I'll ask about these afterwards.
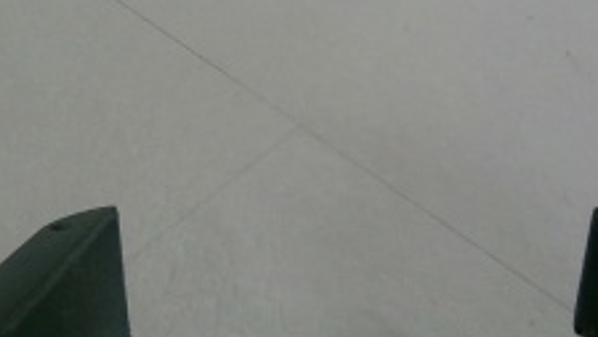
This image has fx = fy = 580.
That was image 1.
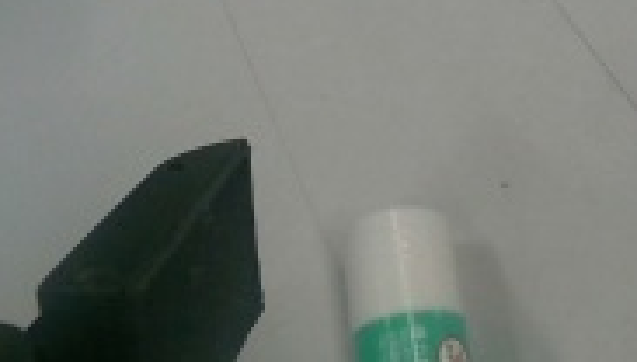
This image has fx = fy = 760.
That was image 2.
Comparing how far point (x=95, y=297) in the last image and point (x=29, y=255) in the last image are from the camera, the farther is point (x=29, y=255) in the last image.
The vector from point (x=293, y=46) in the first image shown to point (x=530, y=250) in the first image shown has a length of 10.7 cm.
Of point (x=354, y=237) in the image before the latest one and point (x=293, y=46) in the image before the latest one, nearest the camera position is point (x=354, y=237) in the image before the latest one.
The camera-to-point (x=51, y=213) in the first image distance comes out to 16.5 cm.
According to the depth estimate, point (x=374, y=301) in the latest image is 16.3 cm from the camera.
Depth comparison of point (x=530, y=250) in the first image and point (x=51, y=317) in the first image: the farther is point (x=530, y=250) in the first image.
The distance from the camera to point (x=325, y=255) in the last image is 20.0 cm.
